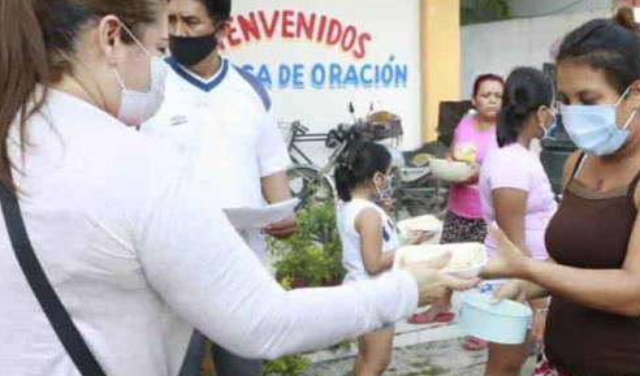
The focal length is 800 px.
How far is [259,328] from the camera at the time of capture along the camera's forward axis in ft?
4.24

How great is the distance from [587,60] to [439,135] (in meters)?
6.44

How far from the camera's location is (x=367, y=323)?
4.78ft

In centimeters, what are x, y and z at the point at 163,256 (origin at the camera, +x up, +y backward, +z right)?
(-10, -121, -23)

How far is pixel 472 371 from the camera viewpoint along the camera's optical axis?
4.56 m

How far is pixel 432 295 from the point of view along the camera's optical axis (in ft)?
5.46

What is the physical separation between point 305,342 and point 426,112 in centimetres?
769

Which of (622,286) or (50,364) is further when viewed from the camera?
(622,286)

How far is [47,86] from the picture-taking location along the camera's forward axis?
50.5 inches

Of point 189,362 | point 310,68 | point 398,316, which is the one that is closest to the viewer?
point 398,316

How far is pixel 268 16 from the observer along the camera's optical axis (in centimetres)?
807

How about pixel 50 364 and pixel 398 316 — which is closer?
pixel 50 364

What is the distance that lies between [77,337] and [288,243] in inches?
136

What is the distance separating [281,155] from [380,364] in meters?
1.14

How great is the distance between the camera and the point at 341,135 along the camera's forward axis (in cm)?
832

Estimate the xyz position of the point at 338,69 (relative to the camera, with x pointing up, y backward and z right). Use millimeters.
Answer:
(1268, -8517, 204)

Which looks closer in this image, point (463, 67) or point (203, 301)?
point (203, 301)

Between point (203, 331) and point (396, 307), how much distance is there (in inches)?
15.6

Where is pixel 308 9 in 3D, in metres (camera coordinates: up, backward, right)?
(1.85, -8.26, -0.11)

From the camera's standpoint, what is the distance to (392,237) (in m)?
3.57

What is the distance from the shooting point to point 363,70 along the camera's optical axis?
863 centimetres

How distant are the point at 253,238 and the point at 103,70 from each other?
5.27 ft

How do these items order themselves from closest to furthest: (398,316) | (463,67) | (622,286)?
(398,316), (622,286), (463,67)
